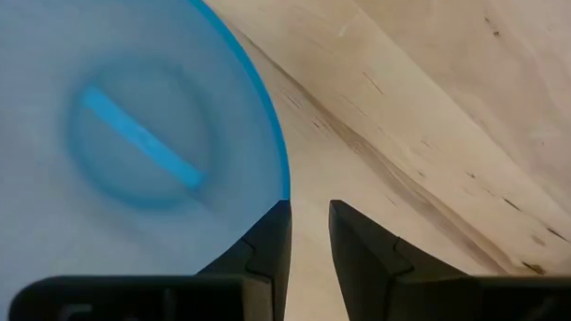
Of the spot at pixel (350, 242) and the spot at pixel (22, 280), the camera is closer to the spot at pixel (350, 242).
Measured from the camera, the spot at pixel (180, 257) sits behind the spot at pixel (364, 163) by 3.4cm.
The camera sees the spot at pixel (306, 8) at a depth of 14.4cm.
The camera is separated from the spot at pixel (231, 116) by 16.6cm.
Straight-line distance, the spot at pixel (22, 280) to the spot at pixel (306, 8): 26.3cm.
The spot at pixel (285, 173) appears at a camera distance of 17.4cm.
